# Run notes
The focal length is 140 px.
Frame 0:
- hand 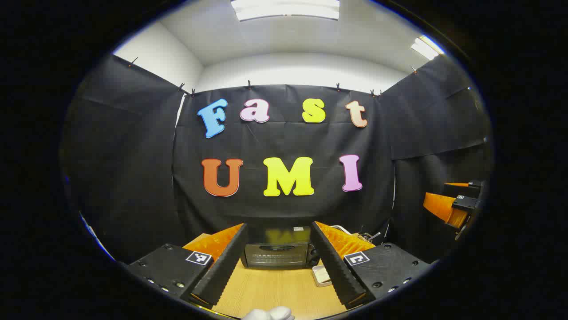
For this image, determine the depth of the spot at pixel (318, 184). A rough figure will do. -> about 92 centimeters
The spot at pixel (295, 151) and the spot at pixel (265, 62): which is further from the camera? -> the spot at pixel (265, 62)
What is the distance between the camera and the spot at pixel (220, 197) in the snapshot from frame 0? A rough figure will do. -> about 88 centimeters
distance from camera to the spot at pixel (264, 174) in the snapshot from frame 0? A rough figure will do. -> about 92 centimeters
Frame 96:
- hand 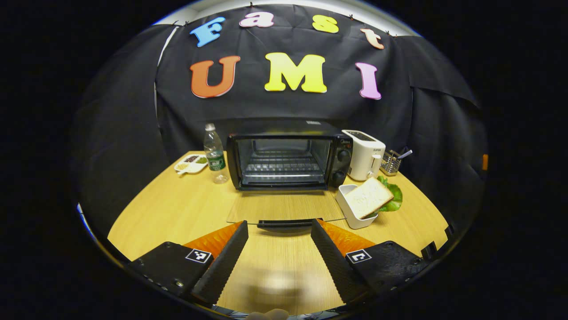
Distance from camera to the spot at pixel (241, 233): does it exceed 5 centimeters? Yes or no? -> yes
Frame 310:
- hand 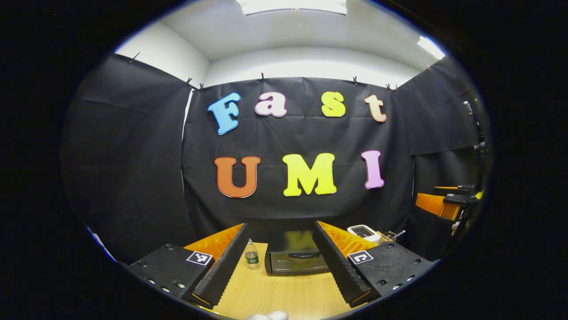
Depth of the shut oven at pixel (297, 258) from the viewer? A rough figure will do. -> about 38 centimeters
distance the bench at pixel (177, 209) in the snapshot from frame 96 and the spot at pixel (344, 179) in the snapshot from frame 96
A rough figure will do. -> about 50 centimeters
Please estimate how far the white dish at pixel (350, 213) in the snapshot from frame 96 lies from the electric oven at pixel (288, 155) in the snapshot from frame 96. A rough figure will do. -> about 33 centimeters
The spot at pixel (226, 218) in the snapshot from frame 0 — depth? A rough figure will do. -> about 86 centimeters
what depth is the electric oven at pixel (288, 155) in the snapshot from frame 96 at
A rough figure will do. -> about 53 centimeters
